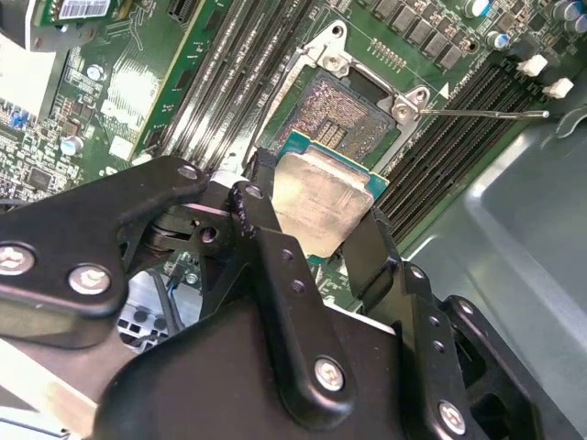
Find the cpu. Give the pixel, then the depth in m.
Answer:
(321, 206), 0.145 m

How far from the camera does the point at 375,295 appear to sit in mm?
119

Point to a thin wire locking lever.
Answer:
[486,114]

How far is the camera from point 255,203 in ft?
0.344

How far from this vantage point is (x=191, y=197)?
0.324ft

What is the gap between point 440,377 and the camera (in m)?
0.075

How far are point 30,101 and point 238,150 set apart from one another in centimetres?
10.8

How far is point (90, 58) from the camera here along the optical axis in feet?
0.596

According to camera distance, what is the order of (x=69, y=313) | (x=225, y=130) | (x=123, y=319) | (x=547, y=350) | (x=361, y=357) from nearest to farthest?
(x=69, y=313) < (x=361, y=357) < (x=547, y=350) < (x=225, y=130) < (x=123, y=319)

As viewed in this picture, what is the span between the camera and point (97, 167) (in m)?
0.213

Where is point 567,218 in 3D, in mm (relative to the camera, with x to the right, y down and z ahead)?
(124, 0, 162)

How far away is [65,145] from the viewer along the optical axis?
0.196 metres

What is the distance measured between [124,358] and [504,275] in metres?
0.174

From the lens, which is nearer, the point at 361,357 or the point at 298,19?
the point at 361,357

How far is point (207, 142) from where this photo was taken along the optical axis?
0.204m

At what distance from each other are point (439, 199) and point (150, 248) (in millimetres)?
181

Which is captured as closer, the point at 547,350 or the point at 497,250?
the point at 547,350

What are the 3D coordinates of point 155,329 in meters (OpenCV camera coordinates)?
(-0.109, 0.089, 0.289)

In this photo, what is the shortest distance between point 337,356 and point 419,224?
186mm
